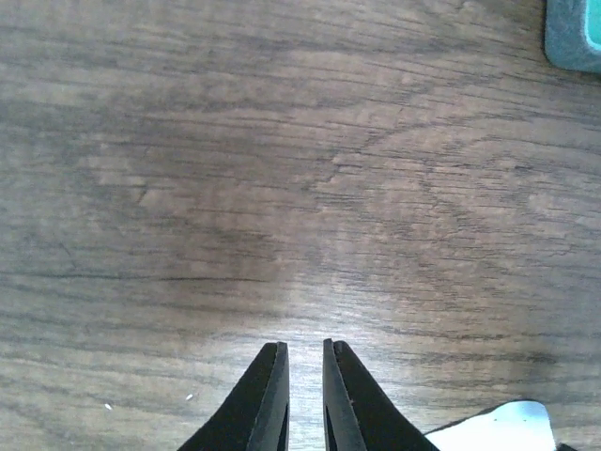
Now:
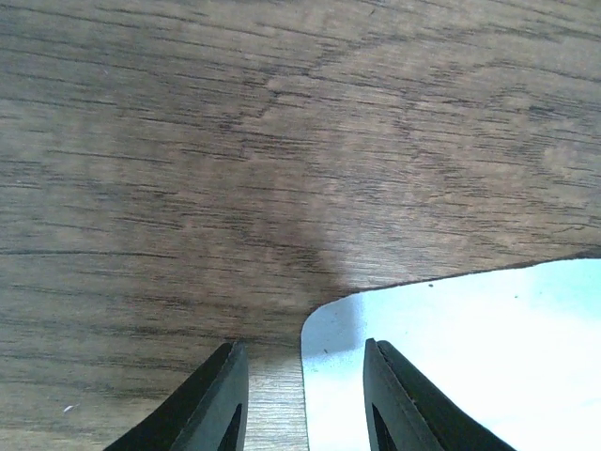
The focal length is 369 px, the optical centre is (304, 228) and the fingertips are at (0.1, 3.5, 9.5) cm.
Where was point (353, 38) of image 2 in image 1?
[389, 127]
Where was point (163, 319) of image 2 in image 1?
[259, 328]
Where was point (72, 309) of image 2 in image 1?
[198, 321]
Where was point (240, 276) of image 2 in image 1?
[314, 294]
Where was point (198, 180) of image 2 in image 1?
[286, 226]
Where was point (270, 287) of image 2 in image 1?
[335, 303]
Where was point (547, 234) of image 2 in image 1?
[538, 259]
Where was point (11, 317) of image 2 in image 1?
[158, 326]
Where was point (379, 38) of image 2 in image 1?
[406, 126]
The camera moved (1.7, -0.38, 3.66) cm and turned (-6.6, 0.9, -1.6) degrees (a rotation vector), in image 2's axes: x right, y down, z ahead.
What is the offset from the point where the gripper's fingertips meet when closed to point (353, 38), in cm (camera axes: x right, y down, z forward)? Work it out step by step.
Match in image 1: (389, 127)
Lens distortion: small
Corrected for the turn = (389, 127) rotated by (6.6, -0.9, 1.6) degrees = (390, 83)
Disparity in y = 83 − 38 = 45 px
Pixels from centre = 83 − 228 = -145 px
Depth = (focal length × move down − pixels from centre × move ahead) ÷ disparity = (369 × (-0.38) − (-145) × 3.66) ÷ 45 = (-140.22 − (-530.7)) ÷ 45 = 390.48 ÷ 45 = 8.7 cm
Right of the camera = (x − centre x) × depth ÷ focal length = (353 − 304) × 8.7 ÷ 369 = 1.2 cm
Down from the camera = (y − centre y) × depth ÷ focal length = (38 − 228) × 8.7 ÷ 369 = -4.5 cm
From the fingertips = (right, down, depth) − fingertips = (1.2, -4.5, 8.7) − (0.1, 3.5, 9.5) = (1.1, -8.0, -0.8) cm
Between the fingers? no
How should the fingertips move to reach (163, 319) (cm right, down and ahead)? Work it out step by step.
Match in image 1: (259, 328)
Lens distortion: small
Corrected for the turn = (259, 328) rotated by (6.6, -0.9, 1.6) degrees = (252, 282)
Disparity in x = 252 − 163 = 89 px
Pixels from centre = 252 − 304 = -52 px
Depth = (focal length × move right − pixels from centre × move ahead) ÷ disparity = (369 × 1.7 − (-52) × 3.66) ÷ 89 = (627.3 − (-190.32)) ÷ 89 = 817.62 ÷ 89 = 9.2 cm
Right of the camera = (x − centre x) × depth ÷ focal length = (163 − 304) × 9.2 ÷ 369 = -3.5 cm
Down from the camera = (y − centre y) × depth ÷ focal length = (319 − 228) × 9.2 ÷ 369 = 2.3 cm
From the fingertips = (right, down, depth) − fingertips = (-3.5, 2.3, 9.2) − (0.1, 3.5, 9.5) = (-3.6, -1.2, -0.3) cm
Between the fingers? maybe
